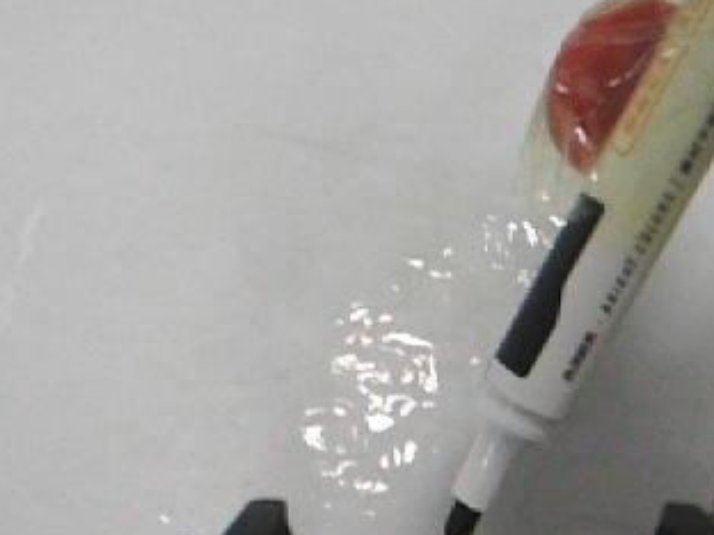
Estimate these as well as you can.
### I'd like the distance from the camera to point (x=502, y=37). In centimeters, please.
Somewhere near 30.3 cm.

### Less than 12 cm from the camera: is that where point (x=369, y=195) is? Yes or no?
no

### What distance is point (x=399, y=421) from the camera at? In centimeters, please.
Roughly 23.8 cm from the viewpoint.

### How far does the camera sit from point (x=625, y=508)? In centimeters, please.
Estimated at 25.8 cm.

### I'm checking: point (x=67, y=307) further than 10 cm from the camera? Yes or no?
yes

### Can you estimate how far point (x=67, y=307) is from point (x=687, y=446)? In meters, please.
It's about 0.153 m.

